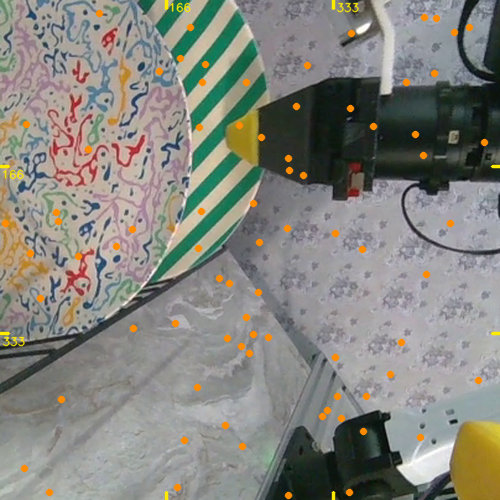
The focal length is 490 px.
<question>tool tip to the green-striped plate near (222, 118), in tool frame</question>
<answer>Right by 0.9 cm / up by 2.1 cm / forward by 27.2 cm</answer>
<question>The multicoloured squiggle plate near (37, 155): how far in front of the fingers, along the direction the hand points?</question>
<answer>25.9 cm</answer>
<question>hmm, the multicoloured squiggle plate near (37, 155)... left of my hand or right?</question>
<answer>Left</answer>
